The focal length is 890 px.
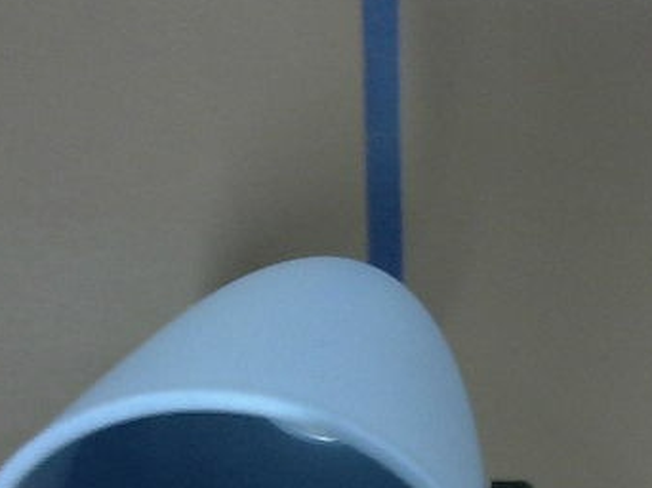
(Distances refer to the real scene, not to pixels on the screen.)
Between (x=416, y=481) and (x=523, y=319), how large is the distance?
0.138 m

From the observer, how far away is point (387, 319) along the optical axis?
181 mm

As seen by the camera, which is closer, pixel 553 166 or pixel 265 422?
pixel 265 422

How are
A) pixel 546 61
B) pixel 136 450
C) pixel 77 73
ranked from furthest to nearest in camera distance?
pixel 546 61 → pixel 77 73 → pixel 136 450

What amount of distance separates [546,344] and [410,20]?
9.8 cm

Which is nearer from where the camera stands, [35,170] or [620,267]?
[35,170]

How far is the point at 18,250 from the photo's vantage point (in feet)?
0.736

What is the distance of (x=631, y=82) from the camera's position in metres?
0.252

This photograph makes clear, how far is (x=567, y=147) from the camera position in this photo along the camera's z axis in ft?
0.821

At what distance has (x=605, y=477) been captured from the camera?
10.28 inches

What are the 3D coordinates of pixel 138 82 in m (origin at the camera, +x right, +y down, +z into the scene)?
(-0.045, -0.039, 0.226)

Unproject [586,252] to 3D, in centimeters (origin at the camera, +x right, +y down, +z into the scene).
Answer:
(7.5, 0.2, 25.4)

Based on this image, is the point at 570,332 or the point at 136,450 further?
the point at 570,332

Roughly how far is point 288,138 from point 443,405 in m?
0.098

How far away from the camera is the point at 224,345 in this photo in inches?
5.53

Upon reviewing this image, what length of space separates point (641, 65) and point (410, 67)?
0.226 feet

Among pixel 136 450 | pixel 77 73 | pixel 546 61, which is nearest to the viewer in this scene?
pixel 136 450

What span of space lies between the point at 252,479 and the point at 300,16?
116mm

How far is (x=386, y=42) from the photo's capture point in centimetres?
23.7

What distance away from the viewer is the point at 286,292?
0.577 ft

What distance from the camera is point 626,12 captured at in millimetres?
250

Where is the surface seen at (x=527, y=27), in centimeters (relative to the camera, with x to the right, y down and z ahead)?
(5.5, -5.9, 24.5)

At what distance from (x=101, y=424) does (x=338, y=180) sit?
0.419ft
